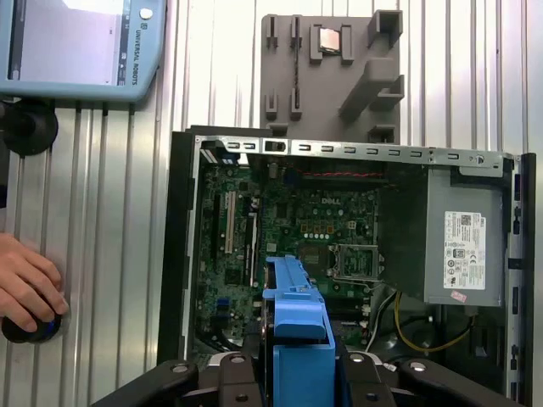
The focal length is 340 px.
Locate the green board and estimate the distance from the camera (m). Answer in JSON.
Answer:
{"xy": [288, 229], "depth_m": 0.475}

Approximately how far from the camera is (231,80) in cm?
50.8

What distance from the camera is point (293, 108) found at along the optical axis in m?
0.474

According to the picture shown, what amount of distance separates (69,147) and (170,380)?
0.500m

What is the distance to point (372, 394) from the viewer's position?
0.091 metres

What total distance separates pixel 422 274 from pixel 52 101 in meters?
0.555

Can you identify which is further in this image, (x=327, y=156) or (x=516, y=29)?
(x=516, y=29)

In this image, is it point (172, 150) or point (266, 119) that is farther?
point (266, 119)

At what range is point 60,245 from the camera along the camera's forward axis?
0.489 metres

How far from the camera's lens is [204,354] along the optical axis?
45.1 centimetres

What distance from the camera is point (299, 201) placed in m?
0.477

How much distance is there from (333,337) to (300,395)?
0.022 m

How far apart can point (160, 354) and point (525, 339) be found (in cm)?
34.8

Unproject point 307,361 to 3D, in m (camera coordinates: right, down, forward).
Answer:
(0.013, 0.053, 0.116)

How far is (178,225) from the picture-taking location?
31.9cm

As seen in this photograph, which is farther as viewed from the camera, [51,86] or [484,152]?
[51,86]

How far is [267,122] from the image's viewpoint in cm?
49.4

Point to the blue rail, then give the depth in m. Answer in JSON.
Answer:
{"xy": [294, 339], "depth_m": 0.119}

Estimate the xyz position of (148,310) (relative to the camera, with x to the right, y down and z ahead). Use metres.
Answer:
(-0.175, 0.150, 0.487)
